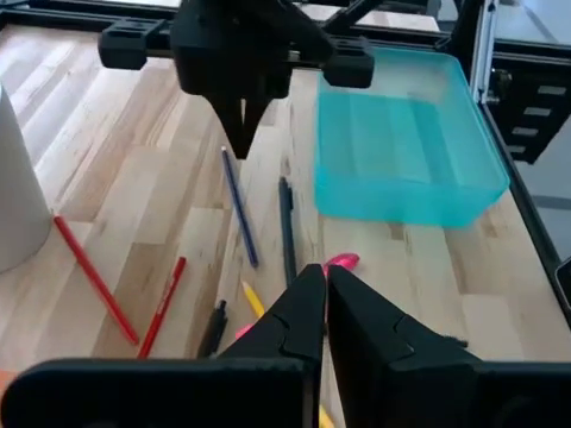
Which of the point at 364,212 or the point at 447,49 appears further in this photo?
the point at 447,49

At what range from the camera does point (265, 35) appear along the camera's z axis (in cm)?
24.2

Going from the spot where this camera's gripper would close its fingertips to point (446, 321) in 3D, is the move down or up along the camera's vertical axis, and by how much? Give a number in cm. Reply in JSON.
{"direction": "down", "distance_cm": 7.5}

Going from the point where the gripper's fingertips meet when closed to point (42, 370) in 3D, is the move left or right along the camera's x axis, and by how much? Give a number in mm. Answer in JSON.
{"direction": "left", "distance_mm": 35}

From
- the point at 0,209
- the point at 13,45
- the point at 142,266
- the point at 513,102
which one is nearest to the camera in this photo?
the point at 0,209

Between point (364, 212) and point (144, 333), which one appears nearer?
point (144, 333)

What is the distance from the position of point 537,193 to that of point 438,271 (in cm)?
164.4

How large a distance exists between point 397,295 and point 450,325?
0.05m

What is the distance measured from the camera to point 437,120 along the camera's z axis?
524mm

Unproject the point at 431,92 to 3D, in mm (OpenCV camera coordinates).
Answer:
(209, -175, 547)

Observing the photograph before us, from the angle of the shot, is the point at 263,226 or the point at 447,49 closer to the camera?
the point at 263,226

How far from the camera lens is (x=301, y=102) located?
0.53 meters

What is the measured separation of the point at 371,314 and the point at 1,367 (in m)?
0.33

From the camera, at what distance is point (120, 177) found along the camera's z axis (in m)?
0.42

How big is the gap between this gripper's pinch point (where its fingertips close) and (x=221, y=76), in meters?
0.18

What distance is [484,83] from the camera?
556 mm

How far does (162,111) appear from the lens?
50.1 cm

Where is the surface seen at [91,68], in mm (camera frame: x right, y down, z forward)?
(-277, -208, 554)

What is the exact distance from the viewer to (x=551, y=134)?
69.7 centimetres

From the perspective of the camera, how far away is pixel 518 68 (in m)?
0.62

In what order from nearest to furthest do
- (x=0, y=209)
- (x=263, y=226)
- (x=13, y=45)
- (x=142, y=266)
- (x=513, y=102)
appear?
(x=0, y=209)
(x=142, y=266)
(x=263, y=226)
(x=13, y=45)
(x=513, y=102)

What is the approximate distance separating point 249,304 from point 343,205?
135 mm

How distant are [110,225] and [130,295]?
0.276ft

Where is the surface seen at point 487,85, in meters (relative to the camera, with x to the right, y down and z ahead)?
(0.296, -0.189, 0.556)

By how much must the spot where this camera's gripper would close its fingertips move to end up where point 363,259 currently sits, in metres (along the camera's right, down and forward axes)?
(0.062, 0.024, 0.261)

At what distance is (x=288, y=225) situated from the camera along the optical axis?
387 millimetres

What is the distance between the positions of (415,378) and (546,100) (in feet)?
2.52
